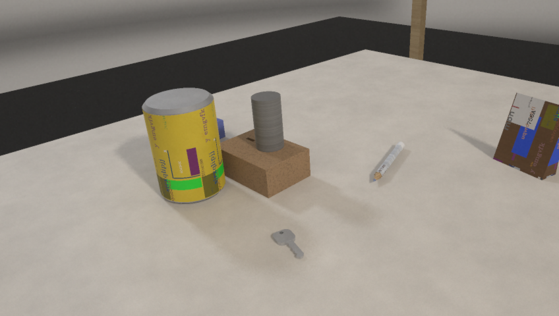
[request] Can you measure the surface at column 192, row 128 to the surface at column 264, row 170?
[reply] 8.7 cm
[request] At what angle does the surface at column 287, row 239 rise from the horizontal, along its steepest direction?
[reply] 3°
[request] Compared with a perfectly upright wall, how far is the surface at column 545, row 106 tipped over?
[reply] 17°
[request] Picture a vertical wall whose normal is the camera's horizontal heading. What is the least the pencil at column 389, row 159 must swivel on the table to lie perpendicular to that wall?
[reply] 32°
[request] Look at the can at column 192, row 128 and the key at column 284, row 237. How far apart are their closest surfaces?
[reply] 10.0 cm
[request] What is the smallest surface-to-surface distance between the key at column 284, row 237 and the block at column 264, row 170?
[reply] 6.5 cm
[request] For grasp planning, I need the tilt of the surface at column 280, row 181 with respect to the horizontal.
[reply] 90°
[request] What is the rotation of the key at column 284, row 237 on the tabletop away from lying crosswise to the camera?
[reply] 64°
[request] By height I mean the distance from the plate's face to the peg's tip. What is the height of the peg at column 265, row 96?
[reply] 6.1 cm
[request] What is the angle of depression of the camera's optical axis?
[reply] 27°
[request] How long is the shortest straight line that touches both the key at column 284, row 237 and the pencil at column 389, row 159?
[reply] 12.3 cm
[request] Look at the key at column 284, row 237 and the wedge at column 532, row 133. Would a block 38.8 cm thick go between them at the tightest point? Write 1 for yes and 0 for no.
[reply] 0
